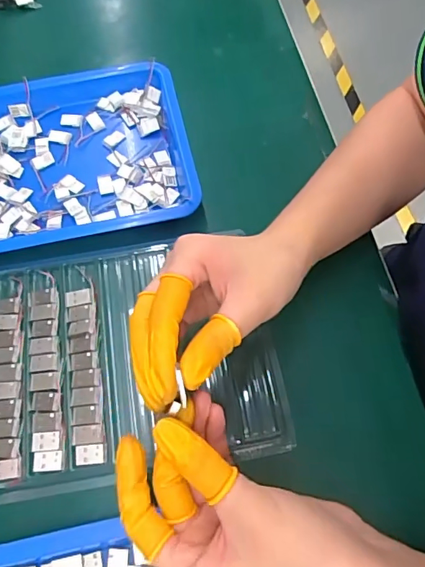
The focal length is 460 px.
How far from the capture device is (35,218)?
1.226 feet

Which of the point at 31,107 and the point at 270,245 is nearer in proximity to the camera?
the point at 270,245

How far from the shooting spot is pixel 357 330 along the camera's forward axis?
0.370m

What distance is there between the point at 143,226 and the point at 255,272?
12.8 cm

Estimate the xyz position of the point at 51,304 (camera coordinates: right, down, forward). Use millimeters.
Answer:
(-123, 15, 350)

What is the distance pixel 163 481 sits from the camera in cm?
25.0

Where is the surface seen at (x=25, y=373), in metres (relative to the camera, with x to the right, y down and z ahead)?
(-0.133, 0.063, 0.332)

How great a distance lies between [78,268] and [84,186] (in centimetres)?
7.9

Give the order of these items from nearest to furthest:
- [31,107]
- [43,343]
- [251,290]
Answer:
1. [251,290]
2. [43,343]
3. [31,107]

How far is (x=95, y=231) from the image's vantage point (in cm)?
35.4

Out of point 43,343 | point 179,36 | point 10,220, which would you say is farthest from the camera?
point 179,36

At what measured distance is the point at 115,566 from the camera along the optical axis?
295mm

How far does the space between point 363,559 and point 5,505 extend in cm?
21.9

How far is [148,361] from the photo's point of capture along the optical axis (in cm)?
23.4

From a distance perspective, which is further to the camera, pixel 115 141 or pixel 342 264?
pixel 115 141

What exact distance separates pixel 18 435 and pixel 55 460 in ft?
0.101

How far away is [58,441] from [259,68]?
0.388 metres

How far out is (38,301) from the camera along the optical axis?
351 mm

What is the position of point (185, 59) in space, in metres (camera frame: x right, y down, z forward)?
(-0.029, -0.241, 0.474)

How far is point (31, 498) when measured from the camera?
1.020 feet

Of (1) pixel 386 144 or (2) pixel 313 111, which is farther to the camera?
(2) pixel 313 111

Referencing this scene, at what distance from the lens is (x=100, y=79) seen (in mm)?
416

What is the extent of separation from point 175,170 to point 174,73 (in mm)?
149
